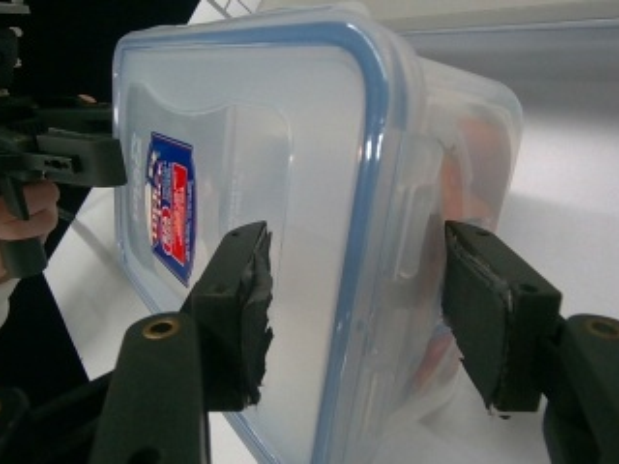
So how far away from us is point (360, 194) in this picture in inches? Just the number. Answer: 3.2
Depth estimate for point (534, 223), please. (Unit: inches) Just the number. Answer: 6.1
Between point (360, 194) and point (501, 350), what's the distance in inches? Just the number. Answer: 1.5
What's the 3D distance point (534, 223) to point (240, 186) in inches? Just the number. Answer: 4.3
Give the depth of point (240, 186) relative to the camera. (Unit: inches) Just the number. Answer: 5.4
